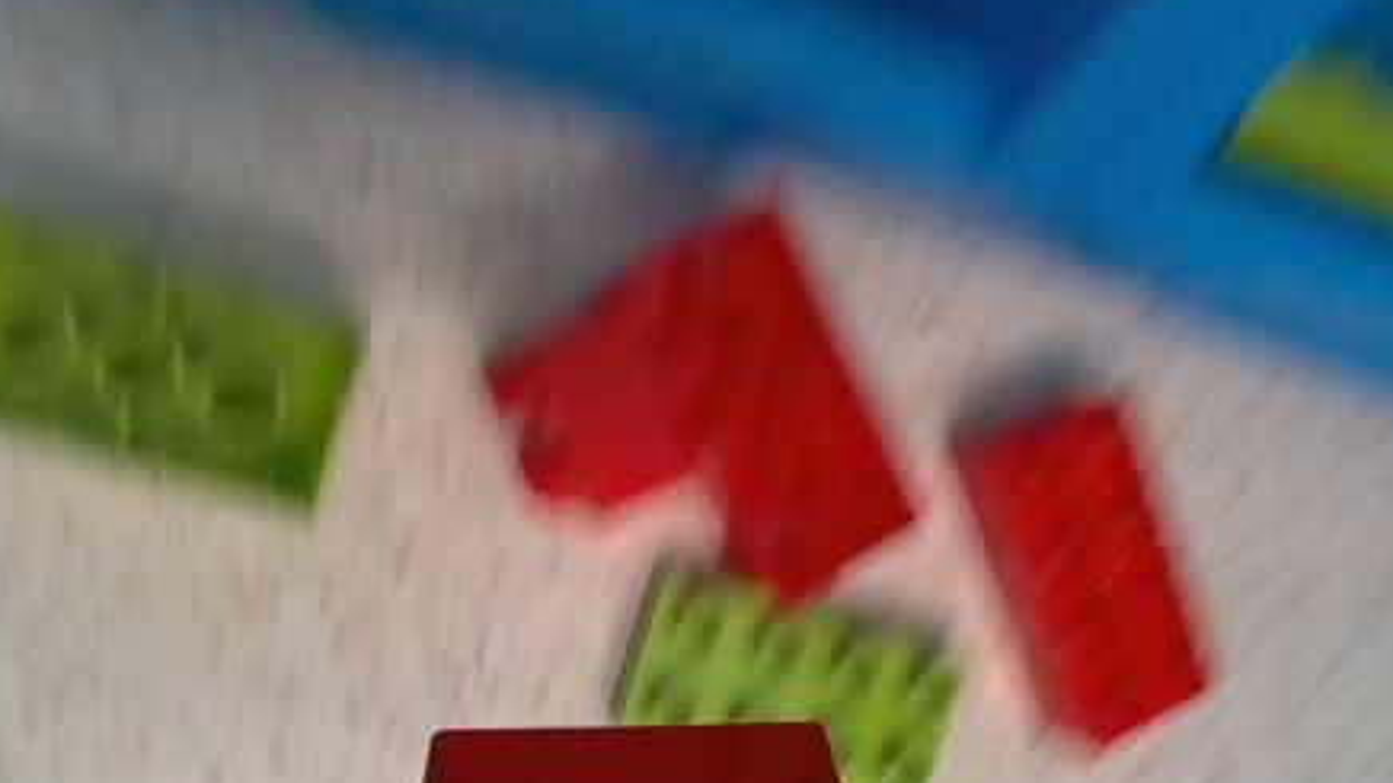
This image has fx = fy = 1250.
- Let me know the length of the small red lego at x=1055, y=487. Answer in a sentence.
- The physical length of the small red lego at x=1055, y=487 comes to roughly 2.5 inches.
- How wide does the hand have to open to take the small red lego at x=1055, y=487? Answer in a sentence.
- A grasp on the small red lego at x=1055, y=487 requires a jaw opening of about 1.2 inches.
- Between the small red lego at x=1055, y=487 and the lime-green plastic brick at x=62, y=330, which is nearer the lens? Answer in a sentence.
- Comparing how far the lime-green plastic brick at x=62, y=330 and the small red lego at x=1055, y=487 are from the camera, the nearer is the lime-green plastic brick.
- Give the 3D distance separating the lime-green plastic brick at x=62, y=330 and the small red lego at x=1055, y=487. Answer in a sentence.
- The lime-green plastic brick at x=62, y=330 and the small red lego at x=1055, y=487 sit about 6.7 inches from each other.
